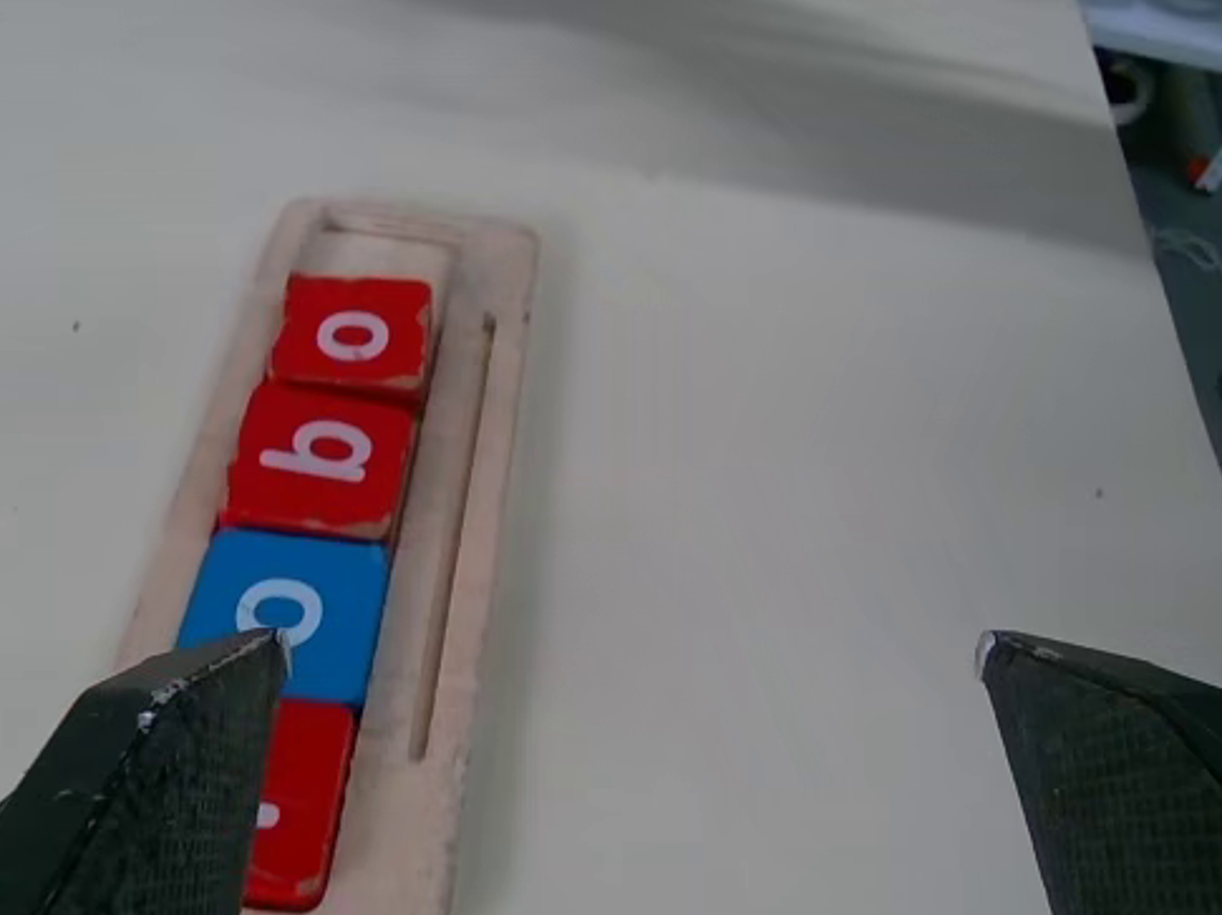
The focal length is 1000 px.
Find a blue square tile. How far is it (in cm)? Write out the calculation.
Position in the image: (316, 588)
Edge pixels: (193, 597), (377, 628)
Size in the image = sqrt((377 - 193)^2 + (628 - 597)^2) = 187 px
True size ≈ 3.1 cm
Distance = focal length * true size / size in the image = 1000 * 3.1 / 187 = 16.6 cm
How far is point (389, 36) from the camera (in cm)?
27.0
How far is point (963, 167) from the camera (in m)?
0.272
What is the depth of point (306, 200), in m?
0.229
